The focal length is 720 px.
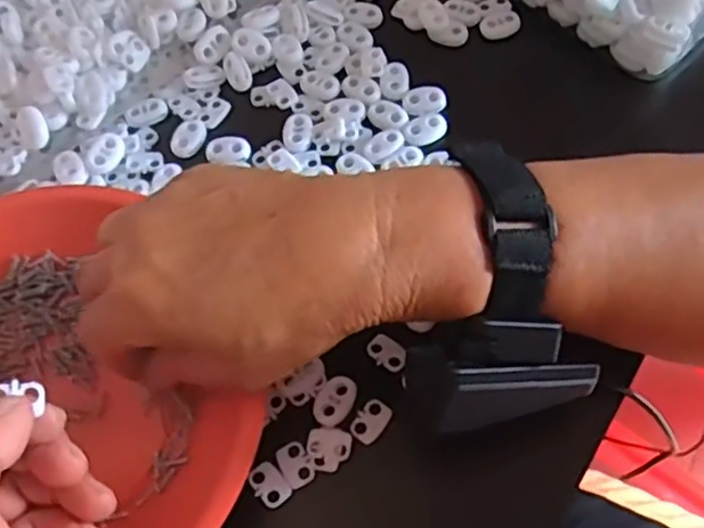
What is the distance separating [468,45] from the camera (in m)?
0.394

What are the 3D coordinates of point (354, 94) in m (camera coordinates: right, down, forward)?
(0.001, -0.089, 0.381)

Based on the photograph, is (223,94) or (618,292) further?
(223,94)

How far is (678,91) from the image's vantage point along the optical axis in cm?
38.3

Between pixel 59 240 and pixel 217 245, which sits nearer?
pixel 217 245

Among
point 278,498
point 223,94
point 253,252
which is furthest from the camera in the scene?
point 223,94

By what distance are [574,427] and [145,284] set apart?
0.626 feet

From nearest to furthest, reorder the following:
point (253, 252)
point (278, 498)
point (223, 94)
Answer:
point (253, 252)
point (278, 498)
point (223, 94)

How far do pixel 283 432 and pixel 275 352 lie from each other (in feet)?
0.237

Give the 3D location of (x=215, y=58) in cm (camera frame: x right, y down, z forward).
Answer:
(-7.3, -11.1, 39.4)

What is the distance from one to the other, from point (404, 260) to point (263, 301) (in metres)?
0.050

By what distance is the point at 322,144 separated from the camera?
372 mm

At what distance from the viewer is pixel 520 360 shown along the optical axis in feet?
0.841

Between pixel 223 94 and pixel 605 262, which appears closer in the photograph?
pixel 605 262

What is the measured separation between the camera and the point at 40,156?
385 mm

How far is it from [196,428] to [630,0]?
0.289 meters

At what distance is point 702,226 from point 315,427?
173 millimetres

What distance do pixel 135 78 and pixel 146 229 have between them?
17.2 cm

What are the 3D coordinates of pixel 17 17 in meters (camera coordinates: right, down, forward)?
(-0.178, -0.132, 0.397)

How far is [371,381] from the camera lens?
31.7 cm

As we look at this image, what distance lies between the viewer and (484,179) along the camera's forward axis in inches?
10.08

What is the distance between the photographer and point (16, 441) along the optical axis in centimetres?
23.5

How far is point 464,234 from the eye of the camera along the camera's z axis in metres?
0.247
